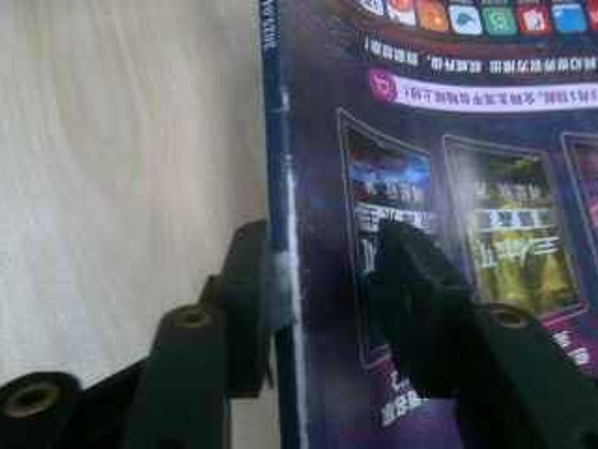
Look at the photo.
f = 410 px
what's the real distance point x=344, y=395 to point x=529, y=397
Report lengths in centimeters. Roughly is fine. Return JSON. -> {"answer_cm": 4}
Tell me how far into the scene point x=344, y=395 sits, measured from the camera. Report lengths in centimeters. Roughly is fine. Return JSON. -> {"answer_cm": 9}
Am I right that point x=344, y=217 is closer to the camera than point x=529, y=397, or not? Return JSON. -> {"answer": false}
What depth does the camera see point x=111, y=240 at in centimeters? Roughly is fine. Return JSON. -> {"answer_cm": 13}
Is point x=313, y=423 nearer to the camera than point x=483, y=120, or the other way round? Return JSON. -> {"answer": "point x=313, y=423"}
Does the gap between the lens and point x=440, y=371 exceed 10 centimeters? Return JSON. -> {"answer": false}
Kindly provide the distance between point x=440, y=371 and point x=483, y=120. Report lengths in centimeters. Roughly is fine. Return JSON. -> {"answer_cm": 10}
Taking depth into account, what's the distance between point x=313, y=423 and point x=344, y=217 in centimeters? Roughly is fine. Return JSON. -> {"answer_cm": 5}
